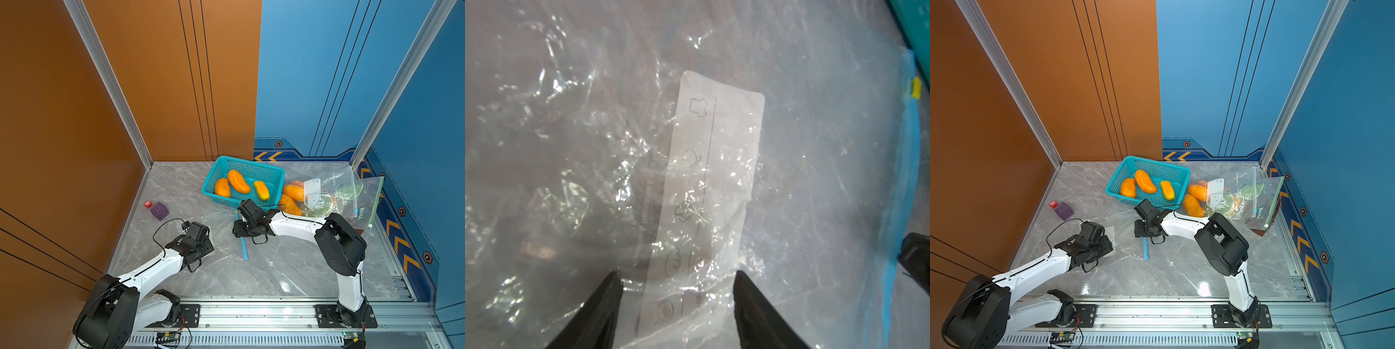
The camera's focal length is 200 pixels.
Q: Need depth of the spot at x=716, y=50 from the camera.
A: ~0.106 m
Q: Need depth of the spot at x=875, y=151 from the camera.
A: ~0.164 m
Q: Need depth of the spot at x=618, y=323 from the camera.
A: ~0.095 m
